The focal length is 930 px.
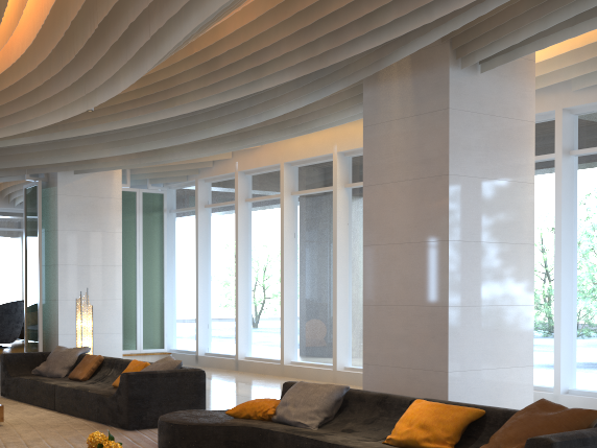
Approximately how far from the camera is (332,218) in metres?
14.5

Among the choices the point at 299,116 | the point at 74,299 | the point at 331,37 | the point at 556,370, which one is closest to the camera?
the point at 331,37

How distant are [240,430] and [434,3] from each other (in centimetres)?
367

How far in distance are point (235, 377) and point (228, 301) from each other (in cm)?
227

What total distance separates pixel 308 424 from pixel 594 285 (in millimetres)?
4860

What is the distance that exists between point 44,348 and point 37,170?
324cm

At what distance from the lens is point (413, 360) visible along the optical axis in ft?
29.9

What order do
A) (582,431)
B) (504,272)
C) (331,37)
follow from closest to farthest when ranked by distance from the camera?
1. (582,431)
2. (331,37)
3. (504,272)

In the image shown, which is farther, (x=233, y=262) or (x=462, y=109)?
(x=233, y=262)

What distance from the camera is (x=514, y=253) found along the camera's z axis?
30.7 ft

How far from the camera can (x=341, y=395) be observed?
7.33 m

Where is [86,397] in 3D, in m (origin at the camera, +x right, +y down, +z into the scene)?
(-2.27, 1.85, 9.74)

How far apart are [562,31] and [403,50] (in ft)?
4.53

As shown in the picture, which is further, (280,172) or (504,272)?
(280,172)

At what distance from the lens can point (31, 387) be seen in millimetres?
11011

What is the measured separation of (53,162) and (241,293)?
3.86m

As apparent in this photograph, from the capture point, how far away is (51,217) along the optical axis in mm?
16791

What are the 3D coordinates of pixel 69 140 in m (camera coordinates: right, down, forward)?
(-3.61, -1.30, 14.74)

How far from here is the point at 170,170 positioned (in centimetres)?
1757

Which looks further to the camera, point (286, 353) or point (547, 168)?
point (286, 353)

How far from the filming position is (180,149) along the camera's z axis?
1464cm

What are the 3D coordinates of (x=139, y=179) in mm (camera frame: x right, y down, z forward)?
(-3103, -860, 18170)

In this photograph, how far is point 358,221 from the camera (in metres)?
14.0
